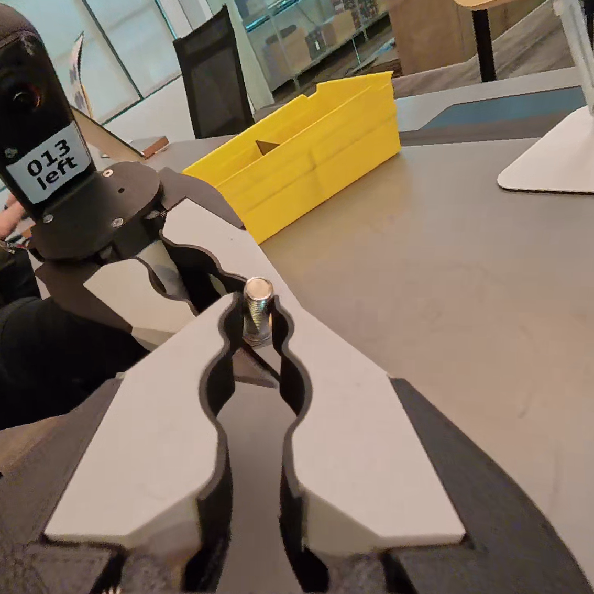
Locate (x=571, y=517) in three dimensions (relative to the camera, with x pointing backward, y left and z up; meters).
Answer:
(-0.204, -0.129, -0.107)

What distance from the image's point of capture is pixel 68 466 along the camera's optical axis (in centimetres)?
6.7

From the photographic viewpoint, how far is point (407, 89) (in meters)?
3.399

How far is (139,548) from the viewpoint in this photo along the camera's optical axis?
0.057 m

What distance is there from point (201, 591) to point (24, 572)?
23.1 centimetres

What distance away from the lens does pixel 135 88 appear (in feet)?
16.069

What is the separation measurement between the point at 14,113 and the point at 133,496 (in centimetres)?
18.0

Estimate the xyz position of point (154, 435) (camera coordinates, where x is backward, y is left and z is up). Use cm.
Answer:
(-7.5, 2.7, -2.7)

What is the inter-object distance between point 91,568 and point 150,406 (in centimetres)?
3.3

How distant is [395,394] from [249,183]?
506mm

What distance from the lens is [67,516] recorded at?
59mm

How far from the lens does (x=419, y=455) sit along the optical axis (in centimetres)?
7.6

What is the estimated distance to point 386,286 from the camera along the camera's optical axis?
410mm

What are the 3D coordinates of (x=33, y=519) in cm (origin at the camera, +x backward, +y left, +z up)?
(-5.8, 4.1, -3.5)

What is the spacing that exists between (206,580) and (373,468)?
0.229 meters

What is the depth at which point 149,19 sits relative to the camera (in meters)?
4.835

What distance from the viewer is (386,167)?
63.2 cm
